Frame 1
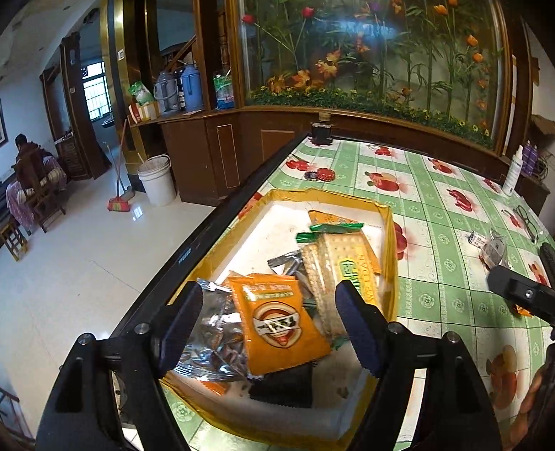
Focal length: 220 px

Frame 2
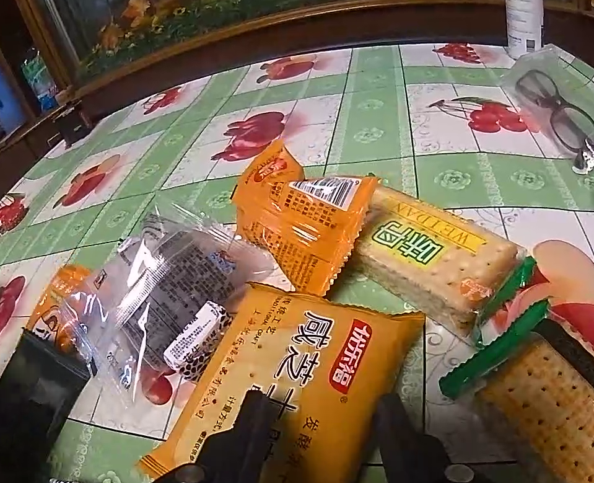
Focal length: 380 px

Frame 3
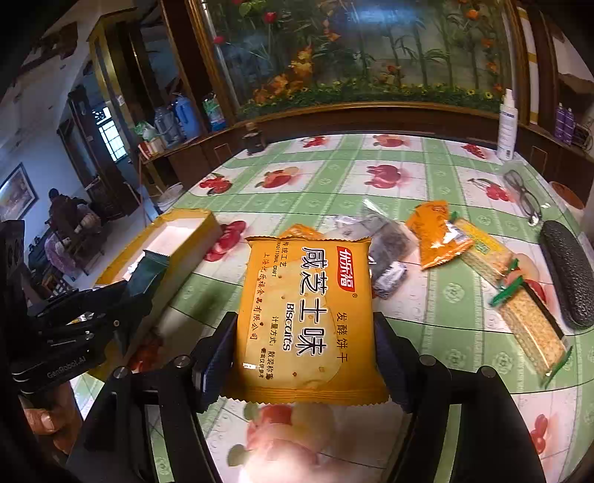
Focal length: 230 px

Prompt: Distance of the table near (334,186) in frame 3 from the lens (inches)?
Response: 14.2 inches

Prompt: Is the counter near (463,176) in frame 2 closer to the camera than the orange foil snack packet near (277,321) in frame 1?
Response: No

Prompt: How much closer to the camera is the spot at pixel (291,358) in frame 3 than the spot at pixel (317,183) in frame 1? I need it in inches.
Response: 12.5 inches

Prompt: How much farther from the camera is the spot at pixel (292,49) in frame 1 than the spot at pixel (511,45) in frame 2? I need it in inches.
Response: 24.8 inches

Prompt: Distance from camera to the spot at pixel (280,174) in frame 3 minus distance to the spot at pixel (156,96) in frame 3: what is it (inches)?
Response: -39.1 inches

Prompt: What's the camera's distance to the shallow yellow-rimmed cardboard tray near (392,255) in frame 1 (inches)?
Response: 8.3 inches

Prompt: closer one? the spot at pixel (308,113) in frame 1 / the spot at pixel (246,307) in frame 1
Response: The spot at pixel (246,307) in frame 1

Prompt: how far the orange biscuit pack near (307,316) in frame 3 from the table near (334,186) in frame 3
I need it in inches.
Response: 11.7 inches

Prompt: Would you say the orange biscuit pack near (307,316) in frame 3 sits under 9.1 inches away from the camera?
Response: Yes

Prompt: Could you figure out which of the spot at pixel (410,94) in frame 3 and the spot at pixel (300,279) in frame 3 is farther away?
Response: The spot at pixel (410,94) in frame 3

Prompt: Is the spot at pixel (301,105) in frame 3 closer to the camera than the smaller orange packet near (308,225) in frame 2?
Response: No

